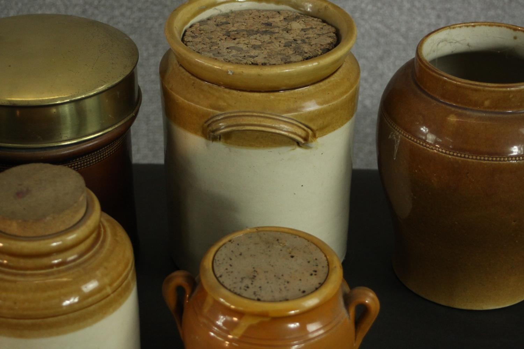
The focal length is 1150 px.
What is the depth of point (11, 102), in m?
0.891
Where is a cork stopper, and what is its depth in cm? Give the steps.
Location: (261, 36)
Endpoints: (182, 37), (336, 36)
Size in the image = √((336 - 182)² + (37 - 36)²) = 154 px
True size ≈ 13.2 cm
Depth = focal length · true size / size in the image = 1150 · 13.2 / 154 = 98.6 cm
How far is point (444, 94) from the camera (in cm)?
94.1
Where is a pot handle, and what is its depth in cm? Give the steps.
Location: (257, 125)
Endpoints: (205, 122), (314, 132)
Size in the image = √((314 - 205)² + (132 - 122)²) = 109 px
True size ≈ 8.9 cm
Depth = focal length · true size / size in the image = 1150 · 8.9 / 109 = 93.9 cm
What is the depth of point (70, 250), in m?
0.822
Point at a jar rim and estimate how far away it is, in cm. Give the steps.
Location: (272, 306)
Endpoints: (201, 281), (342, 280)
Size in the image = √((342 - 201)² + (281 - 280)²) = 141 px
True size ≈ 10.2 cm
Depth = focal length · true size / size in the image = 1150 · 10.2 / 141 = 83.2 cm
